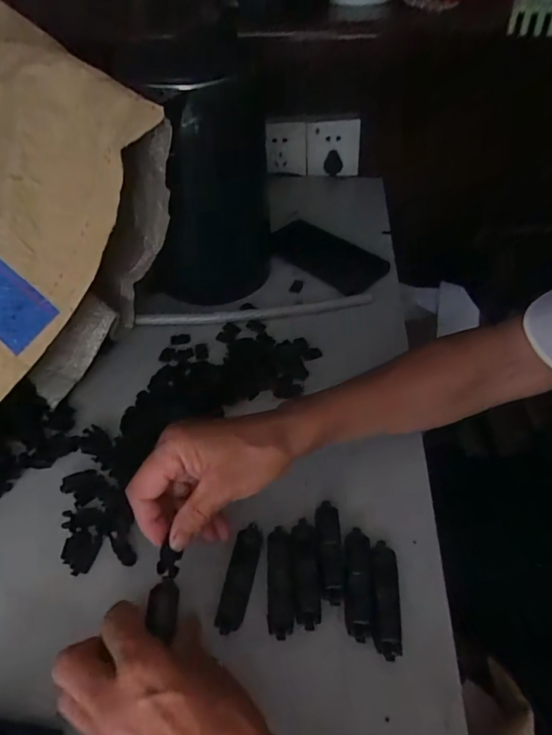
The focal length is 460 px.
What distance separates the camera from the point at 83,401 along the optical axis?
0.441 m

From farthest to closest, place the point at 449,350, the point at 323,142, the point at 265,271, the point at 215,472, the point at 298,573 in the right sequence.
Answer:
the point at 323,142 > the point at 265,271 > the point at 449,350 > the point at 298,573 > the point at 215,472

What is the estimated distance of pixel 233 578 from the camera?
12.66 inches

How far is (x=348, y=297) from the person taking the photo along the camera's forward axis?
0.529m

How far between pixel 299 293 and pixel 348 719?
1.324 feet

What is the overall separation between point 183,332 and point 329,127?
0.446 meters

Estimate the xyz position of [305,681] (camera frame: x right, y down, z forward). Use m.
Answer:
(0.019, 0.200, 0.289)

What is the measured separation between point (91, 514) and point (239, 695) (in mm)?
184

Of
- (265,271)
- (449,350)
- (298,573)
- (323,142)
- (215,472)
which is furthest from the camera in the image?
(323,142)

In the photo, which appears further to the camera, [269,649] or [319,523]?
[319,523]

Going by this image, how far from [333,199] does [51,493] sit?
0.596m

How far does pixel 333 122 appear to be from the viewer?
2.358 feet

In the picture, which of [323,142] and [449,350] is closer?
[449,350]

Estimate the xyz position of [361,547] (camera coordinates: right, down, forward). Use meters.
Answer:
(0.062, 0.131, 0.332)

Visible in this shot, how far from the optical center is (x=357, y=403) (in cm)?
33.4

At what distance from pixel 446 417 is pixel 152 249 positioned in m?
0.320

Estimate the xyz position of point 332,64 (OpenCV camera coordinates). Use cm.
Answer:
(7.8, -41.5, 62.4)

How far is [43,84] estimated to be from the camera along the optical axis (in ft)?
1.259

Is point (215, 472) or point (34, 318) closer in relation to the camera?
point (215, 472)

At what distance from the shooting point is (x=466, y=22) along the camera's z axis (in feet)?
2.130

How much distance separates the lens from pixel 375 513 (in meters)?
0.359

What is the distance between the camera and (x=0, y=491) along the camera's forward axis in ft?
1.257

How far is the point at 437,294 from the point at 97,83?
531 mm
